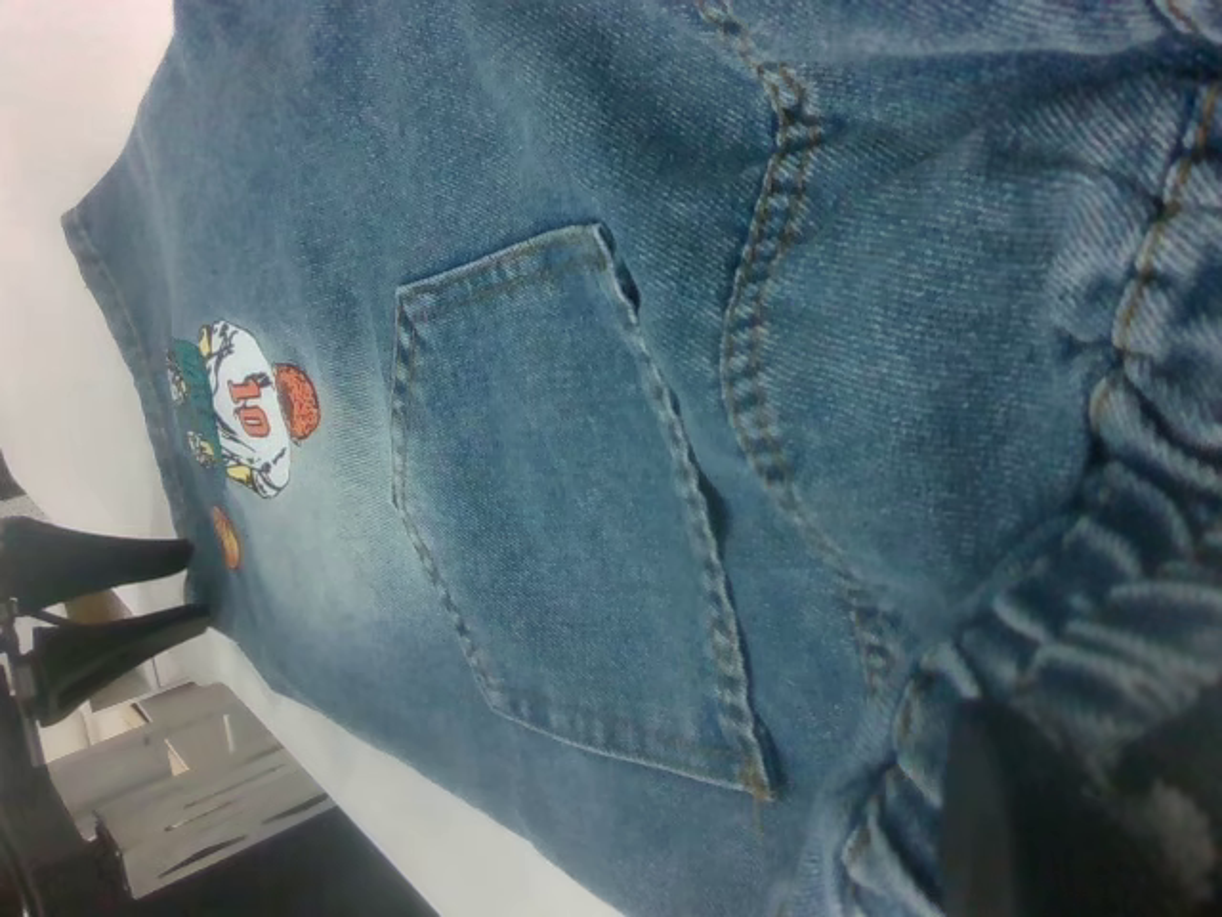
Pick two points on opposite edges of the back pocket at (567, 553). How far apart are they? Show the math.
True span ≈ 12.1 cm
Opposite edges: (472, 265), (637, 761)
Span in the image = √((637 - 472)² + (761 - 265)²) = 523 px
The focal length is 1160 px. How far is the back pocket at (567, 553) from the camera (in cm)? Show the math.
Distance from the camera = focal length · true span / span in the image = 1160 · 12.1 / 523 = 26.8 cm
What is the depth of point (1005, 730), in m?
0.115
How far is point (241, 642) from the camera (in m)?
0.504
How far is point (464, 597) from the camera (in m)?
0.317
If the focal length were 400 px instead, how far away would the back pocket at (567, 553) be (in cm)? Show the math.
Distance from the camera = focal length · true span / span in the image = 400 · 12.1 / 523 = 9.3 cm
